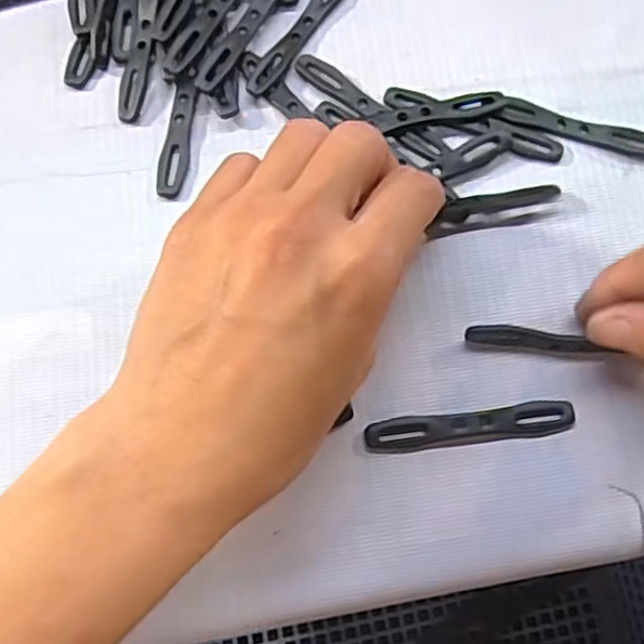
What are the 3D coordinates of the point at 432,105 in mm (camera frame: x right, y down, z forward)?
(41, -80, 260)

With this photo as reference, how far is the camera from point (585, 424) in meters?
0.236

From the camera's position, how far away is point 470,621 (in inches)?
14.63

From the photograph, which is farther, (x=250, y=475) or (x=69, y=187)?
(x=69, y=187)

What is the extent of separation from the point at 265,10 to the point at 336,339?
0.155 m

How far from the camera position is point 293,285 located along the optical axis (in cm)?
17.9

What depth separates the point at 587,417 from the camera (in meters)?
0.236

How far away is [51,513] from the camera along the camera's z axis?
0.589 ft

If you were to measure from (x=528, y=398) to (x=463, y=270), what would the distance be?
0.164 feet

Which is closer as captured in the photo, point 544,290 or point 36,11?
point 544,290

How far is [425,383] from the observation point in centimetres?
24.3

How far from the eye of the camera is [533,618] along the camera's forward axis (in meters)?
0.373

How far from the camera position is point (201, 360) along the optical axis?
7.26 inches

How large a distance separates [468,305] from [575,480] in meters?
0.068

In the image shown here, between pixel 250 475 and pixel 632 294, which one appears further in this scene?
pixel 632 294

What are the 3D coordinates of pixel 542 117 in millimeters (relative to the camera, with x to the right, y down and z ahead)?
(82, -76, 261)

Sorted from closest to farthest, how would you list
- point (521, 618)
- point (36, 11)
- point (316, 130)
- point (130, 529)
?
point (130, 529) → point (316, 130) → point (36, 11) → point (521, 618)

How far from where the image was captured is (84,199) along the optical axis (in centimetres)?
26.1

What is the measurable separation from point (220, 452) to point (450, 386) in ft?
0.307

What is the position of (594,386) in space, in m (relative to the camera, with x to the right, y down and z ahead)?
(0.092, 0.022, 0.239)

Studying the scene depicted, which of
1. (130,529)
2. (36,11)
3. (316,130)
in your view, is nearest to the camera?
(130,529)

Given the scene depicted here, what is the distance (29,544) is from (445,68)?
8.43 inches

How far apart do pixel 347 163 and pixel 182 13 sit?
119 mm
